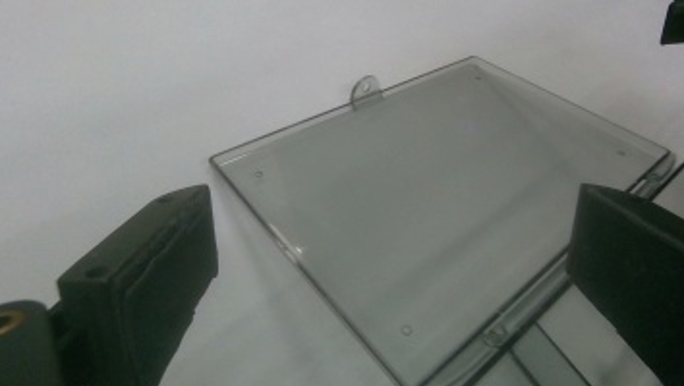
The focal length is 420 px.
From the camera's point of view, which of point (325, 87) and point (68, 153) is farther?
point (325, 87)

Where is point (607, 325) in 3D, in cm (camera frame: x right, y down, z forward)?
(12.0, 5.9, 18.7)

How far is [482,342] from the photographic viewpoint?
122 millimetres

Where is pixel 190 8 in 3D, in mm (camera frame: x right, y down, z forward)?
(-84, -103, 231)

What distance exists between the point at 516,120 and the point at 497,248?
0.093 metres

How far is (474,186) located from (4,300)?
19.7 centimetres

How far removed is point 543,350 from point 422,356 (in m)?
0.045

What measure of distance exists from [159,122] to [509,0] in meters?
0.284

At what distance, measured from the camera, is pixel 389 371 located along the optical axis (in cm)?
15.2

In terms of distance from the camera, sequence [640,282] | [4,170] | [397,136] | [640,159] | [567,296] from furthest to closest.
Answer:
[640,159] → [397,136] → [567,296] → [4,170] → [640,282]

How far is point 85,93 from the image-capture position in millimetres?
186

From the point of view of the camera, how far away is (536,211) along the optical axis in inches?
8.48

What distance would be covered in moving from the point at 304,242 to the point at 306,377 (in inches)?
2.02

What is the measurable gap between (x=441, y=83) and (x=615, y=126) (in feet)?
0.412

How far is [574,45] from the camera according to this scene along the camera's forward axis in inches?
12.38

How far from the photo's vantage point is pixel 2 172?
16.0 cm

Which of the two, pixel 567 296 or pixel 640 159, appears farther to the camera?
pixel 640 159

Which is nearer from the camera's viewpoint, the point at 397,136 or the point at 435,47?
the point at 397,136

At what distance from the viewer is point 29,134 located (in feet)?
0.559

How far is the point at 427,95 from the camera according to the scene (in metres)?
0.242

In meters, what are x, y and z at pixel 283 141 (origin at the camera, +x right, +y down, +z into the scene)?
(-0.028, -0.024, 0.199)

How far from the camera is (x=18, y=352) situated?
4.9 cm

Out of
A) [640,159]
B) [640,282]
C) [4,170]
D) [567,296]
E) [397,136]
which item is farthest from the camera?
[640,159]
